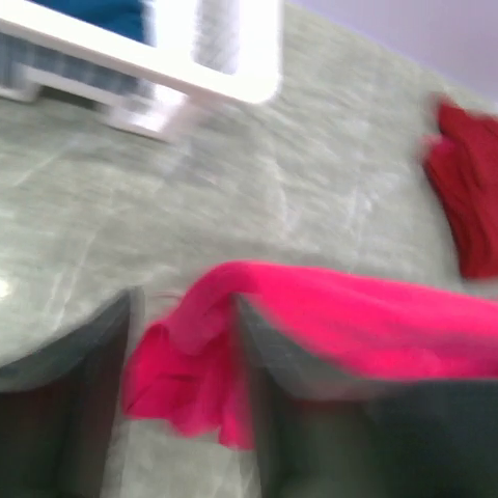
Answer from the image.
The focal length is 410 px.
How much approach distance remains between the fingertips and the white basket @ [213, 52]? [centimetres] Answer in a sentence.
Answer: Only counting the approach direction, the white basket @ [213, 52] is forward of the fingertip plane by 30.8 centimetres.
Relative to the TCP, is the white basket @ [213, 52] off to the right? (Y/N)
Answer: Y.
